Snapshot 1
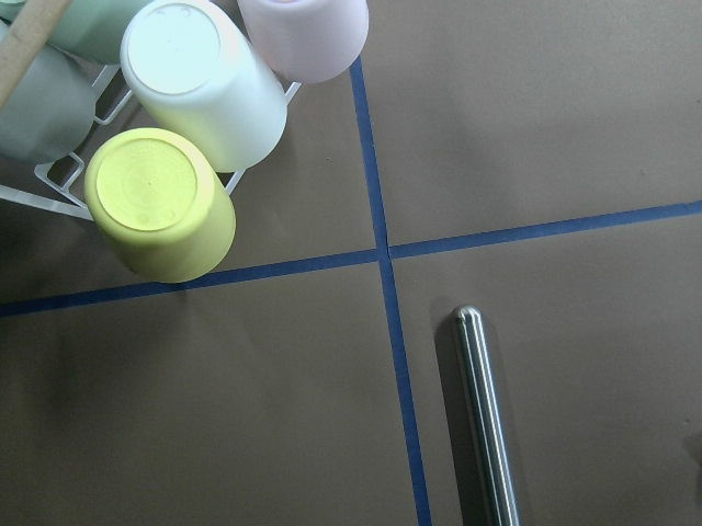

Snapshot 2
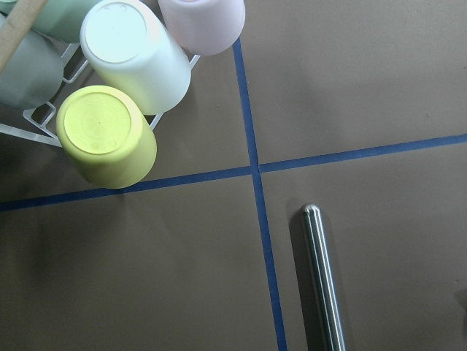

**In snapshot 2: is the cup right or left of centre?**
left

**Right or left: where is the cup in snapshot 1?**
left

